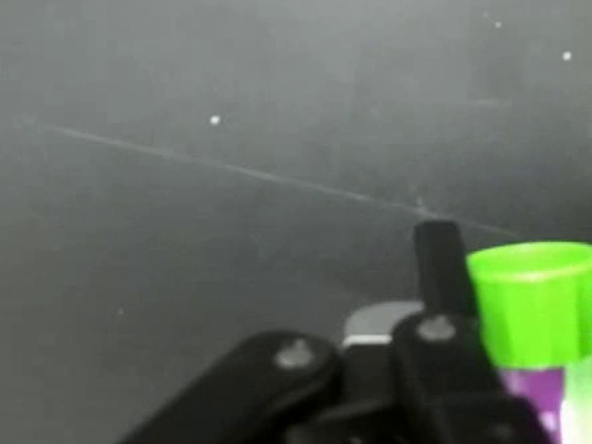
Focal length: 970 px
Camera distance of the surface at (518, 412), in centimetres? It's about 10.1 centimetres away.
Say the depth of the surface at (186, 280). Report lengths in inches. Somewhere near 7.3 inches.
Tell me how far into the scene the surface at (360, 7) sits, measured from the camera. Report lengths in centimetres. Depth: 17.5 centimetres.
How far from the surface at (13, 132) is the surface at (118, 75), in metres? Best guess: 0.022 metres.
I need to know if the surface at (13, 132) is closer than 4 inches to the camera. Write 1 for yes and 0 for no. 0
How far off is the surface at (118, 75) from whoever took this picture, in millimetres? Roughly 181 millimetres.
